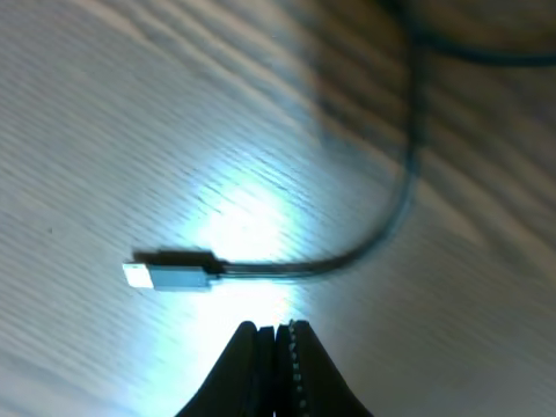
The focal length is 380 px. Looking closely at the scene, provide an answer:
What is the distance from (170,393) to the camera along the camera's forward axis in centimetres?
21.3

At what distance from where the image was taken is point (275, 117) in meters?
0.150

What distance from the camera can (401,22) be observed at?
0.438 ft

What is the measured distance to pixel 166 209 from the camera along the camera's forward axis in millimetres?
170

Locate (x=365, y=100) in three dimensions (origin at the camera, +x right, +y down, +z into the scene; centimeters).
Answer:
(3.3, -4.1, 14.4)

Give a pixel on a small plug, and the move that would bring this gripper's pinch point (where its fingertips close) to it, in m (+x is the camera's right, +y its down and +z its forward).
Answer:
[174, 275], offset (-0.048, -0.002, 0.084)

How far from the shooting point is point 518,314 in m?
0.172

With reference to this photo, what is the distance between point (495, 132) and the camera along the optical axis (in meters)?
0.144

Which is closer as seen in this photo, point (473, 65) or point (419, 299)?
point (473, 65)

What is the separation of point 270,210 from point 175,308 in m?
0.074

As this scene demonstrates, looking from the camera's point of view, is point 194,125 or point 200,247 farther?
point 200,247

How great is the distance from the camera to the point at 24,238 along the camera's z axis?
0.184m

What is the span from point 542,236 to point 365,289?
0.077m

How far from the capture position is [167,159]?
0.161m

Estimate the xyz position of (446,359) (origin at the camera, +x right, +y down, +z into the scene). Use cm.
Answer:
(8.3, 7.5, 18.5)

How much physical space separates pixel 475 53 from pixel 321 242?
94mm

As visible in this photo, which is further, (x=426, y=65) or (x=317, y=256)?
(x=317, y=256)

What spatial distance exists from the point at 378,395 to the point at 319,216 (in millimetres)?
107
